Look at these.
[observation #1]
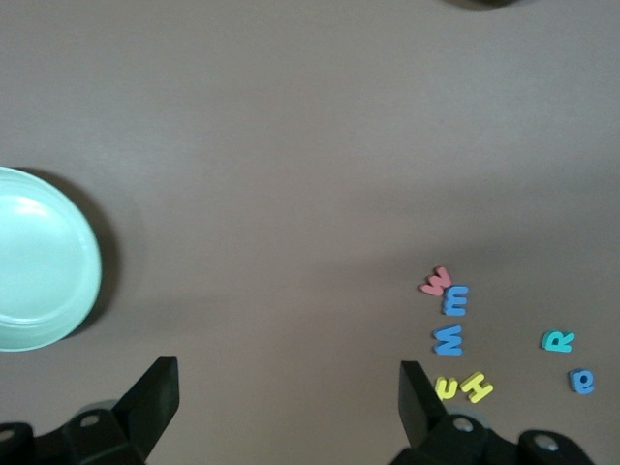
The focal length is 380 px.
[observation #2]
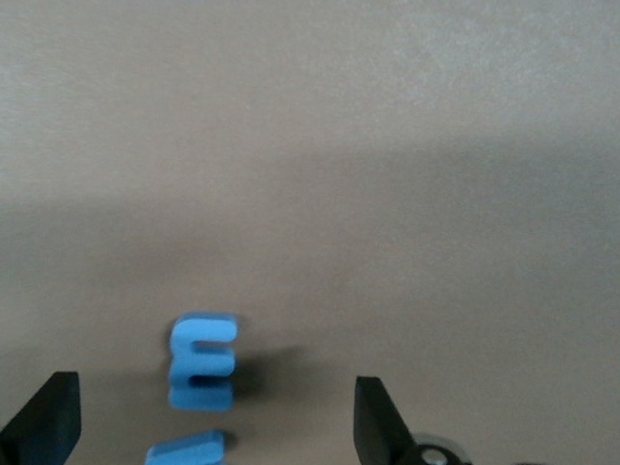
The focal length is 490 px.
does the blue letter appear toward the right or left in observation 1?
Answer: right
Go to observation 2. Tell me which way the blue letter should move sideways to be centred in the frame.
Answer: right
